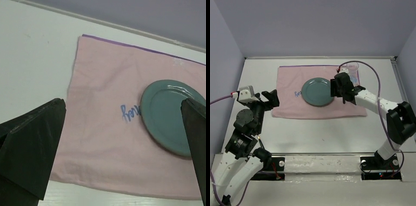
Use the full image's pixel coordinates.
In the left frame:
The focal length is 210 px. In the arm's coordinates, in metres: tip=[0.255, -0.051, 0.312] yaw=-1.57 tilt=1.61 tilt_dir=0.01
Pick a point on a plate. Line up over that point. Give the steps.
Plate: at (173, 117)
Spot straight below the gripper: (73, 198)
Error right in the image ≈ 0.218 m
Error up in the image ≈ 0.198 m
Image right, in the arm's axes = (cos(yaw), sin(yaw)) = (cos(-1.57), sin(-1.57)) = (0.001, -1.000)
Image up, in the arm's axes = (-sin(yaw), cos(yaw)) = (1.000, 0.001)
Move = error right × image right + error up × image up = 0.218 × (0.001, -1.000) + 0.198 × (1.000, 0.001) = (0.198, -0.218) m
New position = tip + move = (0.255, -0.051) + (0.198, -0.218) = (0.453, -0.269) m
Length of the move = √(0.198² + (-0.218)²) = 0.294 m
Lined up before moving (within 0.02 m)? 0.294 ≥ 0.02, so no
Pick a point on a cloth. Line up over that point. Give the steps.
Cloth: at (103, 136)
Spot straight below the gripper: (73, 198)
Error right in the image ≈ 0.042 m
Error up in the image ≈ 0.121 m
Image right, in the arm's axes = (cos(yaw), sin(yaw)) = (cos(-1.57), sin(-1.57)) = (0.001, -1.000)
Image up, in the arm's axes = (-sin(yaw), cos(yaw)) = (1.000, 0.001)
Move = error right × image right + error up × image up = 0.042 × (0.001, -1.000) + 0.121 × (1.000, 0.001) = (0.121, -0.042) m
New position = tip + move = (0.255, -0.051) + (0.121, -0.042) = (0.376, -0.093) m
Length of the move = √(0.121² + (-0.042)²) = 0.128 m
Lined up before moving (within 0.02 m)? 0.128 ≥ 0.02, so no
